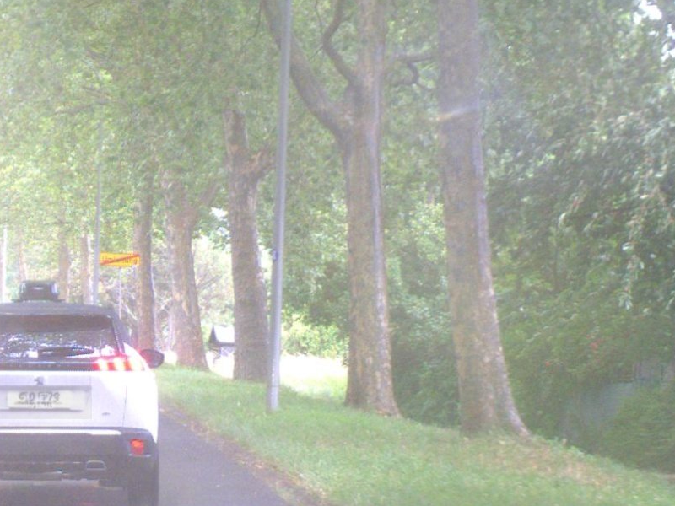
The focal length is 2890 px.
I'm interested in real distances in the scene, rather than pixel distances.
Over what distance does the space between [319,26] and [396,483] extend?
66.7 feet

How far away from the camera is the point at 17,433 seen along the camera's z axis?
20026mm

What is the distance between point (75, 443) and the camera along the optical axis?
65.8 ft

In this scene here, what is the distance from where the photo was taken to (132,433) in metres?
20.1

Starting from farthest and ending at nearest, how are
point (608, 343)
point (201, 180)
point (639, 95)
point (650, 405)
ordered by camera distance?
point (201, 180)
point (608, 343)
point (650, 405)
point (639, 95)

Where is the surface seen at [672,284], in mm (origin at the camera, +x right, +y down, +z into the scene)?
(5090, 480, 44470)

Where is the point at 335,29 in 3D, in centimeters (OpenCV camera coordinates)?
(-4, -362, 4724)

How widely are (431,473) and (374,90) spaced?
19.5 m

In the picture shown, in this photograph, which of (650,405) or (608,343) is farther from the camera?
(608,343)

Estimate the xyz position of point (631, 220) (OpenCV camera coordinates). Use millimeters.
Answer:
(4699, -517, 46753)

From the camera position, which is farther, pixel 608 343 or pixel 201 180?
pixel 201 180

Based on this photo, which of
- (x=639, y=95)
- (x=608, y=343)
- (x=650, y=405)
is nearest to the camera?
(x=639, y=95)

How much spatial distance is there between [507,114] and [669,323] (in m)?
10.7

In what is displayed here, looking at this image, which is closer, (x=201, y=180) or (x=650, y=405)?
(x=650, y=405)

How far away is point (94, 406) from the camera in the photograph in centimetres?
2015

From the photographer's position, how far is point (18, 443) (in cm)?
2002

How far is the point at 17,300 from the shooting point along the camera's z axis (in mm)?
20633

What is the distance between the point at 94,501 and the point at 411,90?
2160 centimetres

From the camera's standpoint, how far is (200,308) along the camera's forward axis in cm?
7193

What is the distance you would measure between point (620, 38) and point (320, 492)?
52.6 feet

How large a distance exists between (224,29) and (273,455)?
66.0ft

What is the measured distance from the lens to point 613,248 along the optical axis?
46856 millimetres

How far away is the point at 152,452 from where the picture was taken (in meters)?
20.2
